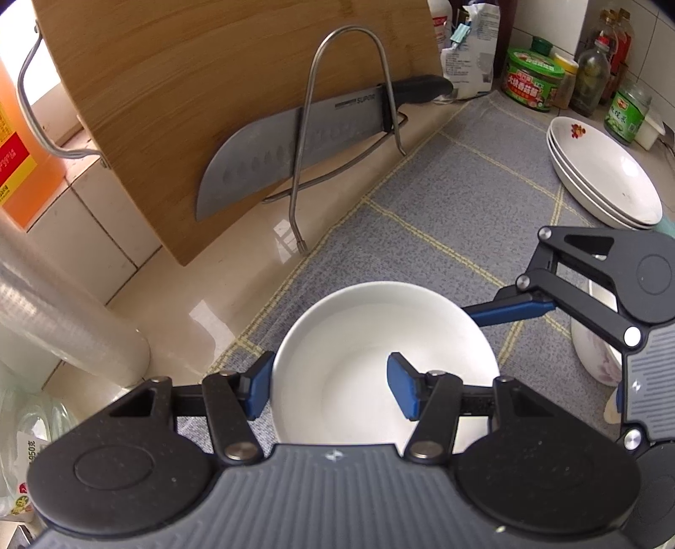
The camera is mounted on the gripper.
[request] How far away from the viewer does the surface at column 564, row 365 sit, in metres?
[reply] It's 0.183 metres away.
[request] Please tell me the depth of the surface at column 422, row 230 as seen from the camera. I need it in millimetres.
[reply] It's about 247 millimetres away.
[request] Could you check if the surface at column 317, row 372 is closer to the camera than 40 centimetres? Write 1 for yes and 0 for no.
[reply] 1
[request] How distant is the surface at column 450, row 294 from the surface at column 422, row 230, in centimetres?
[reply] The distance is about 6.0 centimetres.
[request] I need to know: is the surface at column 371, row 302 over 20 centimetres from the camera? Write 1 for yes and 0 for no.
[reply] 0
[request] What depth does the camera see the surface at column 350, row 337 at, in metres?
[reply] Roughly 0.162 metres.
